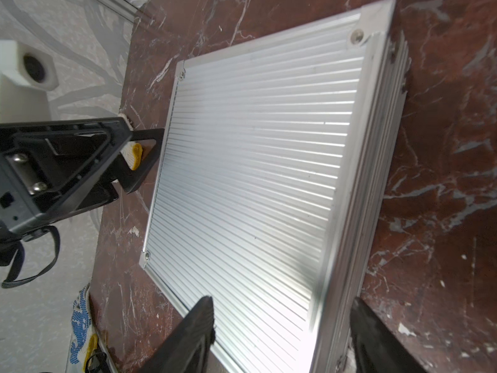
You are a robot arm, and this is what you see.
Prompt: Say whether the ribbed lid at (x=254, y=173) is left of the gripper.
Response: yes

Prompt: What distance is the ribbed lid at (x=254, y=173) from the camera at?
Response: about 0.137 metres

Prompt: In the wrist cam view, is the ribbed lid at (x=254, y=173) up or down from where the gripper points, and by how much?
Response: up by 0.032 metres

